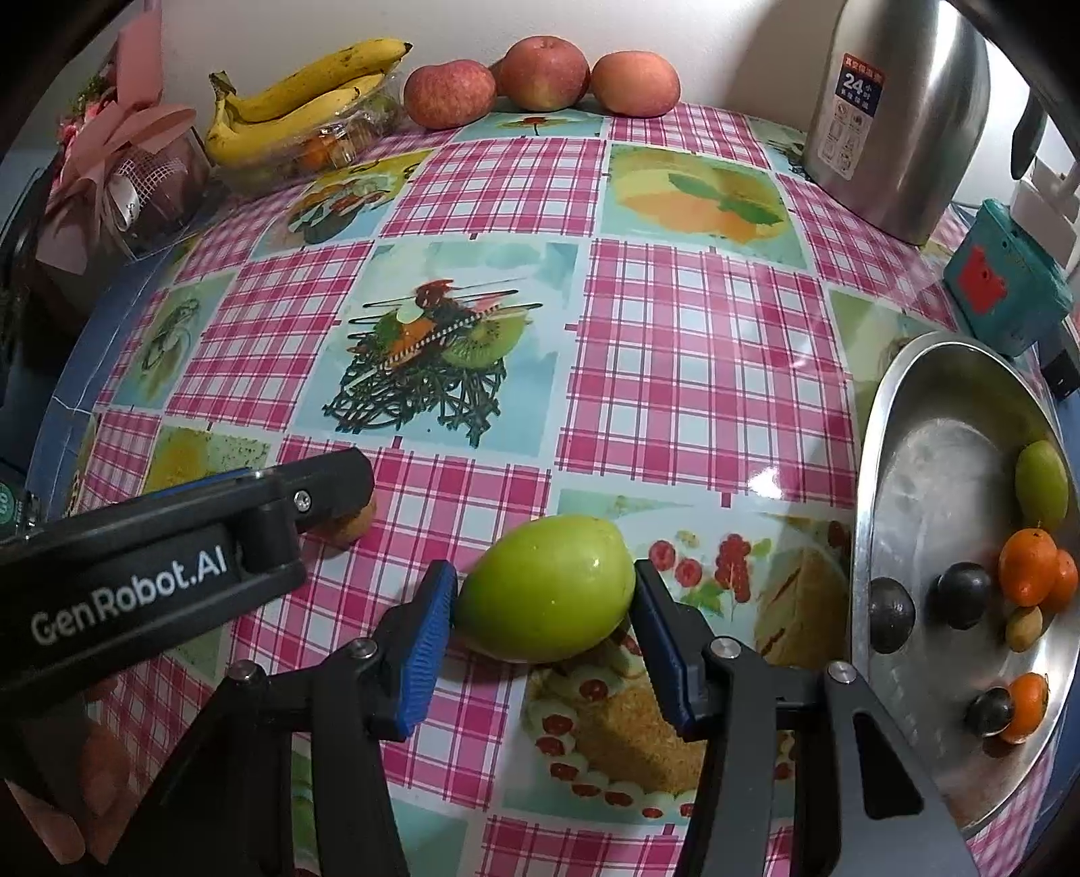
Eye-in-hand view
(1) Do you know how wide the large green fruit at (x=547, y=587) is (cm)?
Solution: 5 cm
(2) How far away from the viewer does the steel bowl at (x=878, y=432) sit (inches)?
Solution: 4 in
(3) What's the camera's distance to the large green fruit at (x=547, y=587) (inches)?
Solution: 4 in
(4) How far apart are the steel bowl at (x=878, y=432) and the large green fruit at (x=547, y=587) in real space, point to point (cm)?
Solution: 11 cm
